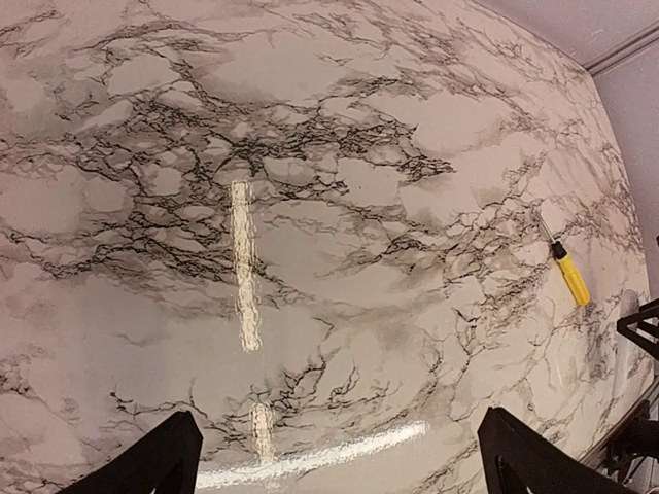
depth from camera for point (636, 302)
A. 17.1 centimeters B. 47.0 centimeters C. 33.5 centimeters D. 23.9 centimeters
B.
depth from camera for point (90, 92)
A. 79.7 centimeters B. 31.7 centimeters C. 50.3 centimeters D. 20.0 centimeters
D.
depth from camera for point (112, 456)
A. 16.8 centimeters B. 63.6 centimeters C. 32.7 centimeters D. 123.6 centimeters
A.
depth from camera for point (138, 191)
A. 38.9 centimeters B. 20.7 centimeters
B.
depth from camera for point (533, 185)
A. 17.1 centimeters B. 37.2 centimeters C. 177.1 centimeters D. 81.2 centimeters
B.
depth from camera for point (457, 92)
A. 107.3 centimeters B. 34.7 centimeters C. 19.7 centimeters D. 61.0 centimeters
B.
